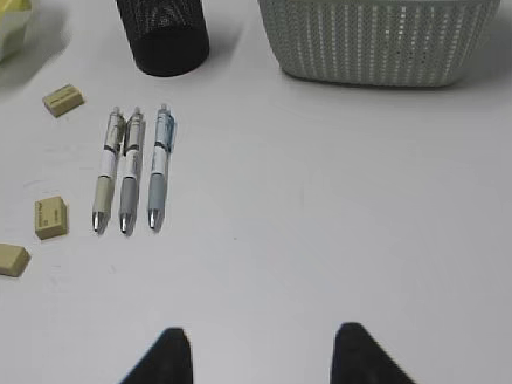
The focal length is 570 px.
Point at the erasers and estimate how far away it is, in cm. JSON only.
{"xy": [49, 216], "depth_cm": 43.8}
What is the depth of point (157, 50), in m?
0.535
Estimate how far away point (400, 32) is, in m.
0.453
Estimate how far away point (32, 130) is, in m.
0.518
